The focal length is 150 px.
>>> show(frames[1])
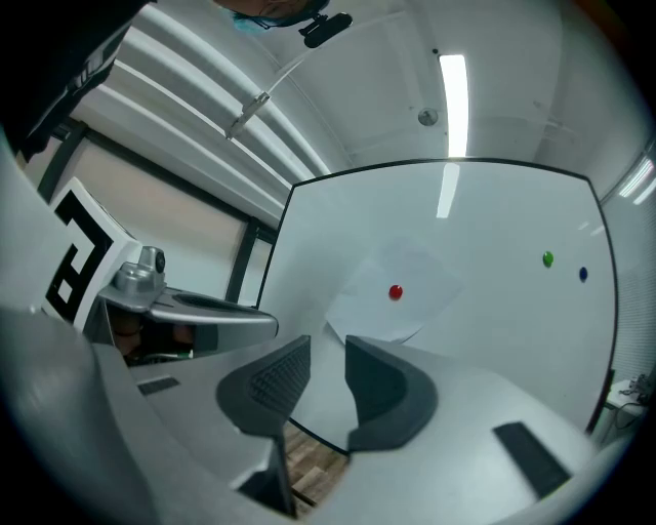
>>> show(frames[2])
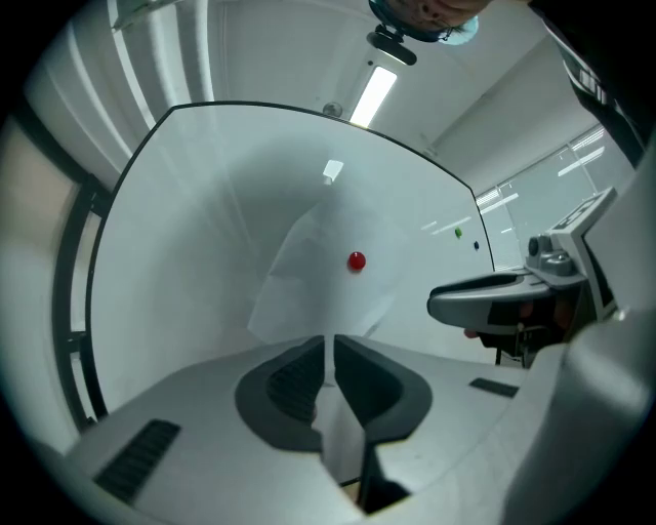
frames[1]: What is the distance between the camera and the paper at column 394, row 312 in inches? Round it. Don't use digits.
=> thirteen inches
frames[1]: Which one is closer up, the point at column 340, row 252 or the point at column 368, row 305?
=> the point at column 368, row 305
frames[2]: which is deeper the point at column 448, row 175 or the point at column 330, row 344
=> the point at column 448, row 175
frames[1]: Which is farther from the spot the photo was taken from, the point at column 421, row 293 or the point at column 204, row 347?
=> the point at column 421, row 293
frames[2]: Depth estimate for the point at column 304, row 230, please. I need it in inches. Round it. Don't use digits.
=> nine inches
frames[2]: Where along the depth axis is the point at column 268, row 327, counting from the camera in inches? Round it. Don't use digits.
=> seven inches
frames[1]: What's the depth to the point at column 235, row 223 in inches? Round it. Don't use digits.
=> fifty inches
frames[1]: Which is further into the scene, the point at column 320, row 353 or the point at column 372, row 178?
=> the point at column 372, row 178
